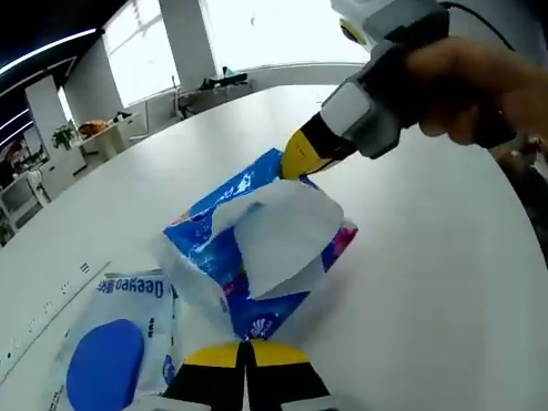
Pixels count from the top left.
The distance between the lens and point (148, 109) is 80.1 in.
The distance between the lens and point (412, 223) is 9.5 in.
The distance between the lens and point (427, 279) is 7.0 in.
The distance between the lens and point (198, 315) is 7.0 in.
